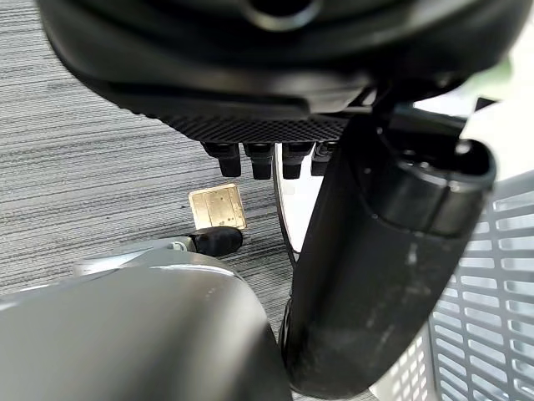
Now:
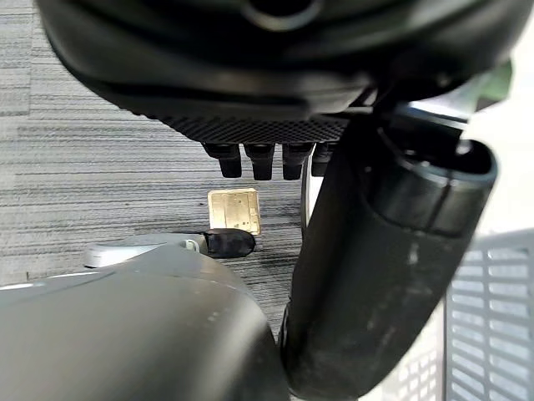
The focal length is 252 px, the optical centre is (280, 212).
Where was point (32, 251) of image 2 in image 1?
[20, 278]
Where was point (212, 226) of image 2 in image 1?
[197, 227]
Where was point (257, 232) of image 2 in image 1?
[243, 226]
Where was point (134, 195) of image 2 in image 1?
[114, 207]
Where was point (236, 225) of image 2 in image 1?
[221, 223]
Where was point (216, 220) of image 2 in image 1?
[201, 221]
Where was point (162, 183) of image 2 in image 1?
[140, 191]
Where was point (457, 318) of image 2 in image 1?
hidden
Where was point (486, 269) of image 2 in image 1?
hidden
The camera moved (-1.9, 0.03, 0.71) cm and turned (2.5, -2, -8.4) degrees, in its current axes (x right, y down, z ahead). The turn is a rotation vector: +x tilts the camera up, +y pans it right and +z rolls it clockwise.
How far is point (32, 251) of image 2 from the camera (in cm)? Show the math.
Match in image 1: (20, 278)
Lens distortion: small
Corrected for the turn = (20, 278) rotated by (-2.5, 2, 8.4) degrees = (28, 250)
Disparity in x = 28 - 32 = -4 px, too small to triangulate
Estimated depth: about 52.7 cm
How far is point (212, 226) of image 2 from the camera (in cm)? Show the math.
Match in image 1: (197, 227)
Lens distortion: small
Corrected for the turn = (197, 227) rotated by (-2.5, 2, 8.4) degrees = (204, 226)
Disparity in x = 204 - 212 = -8 px, too small to triangulate
Estimated depth: about 58.9 cm
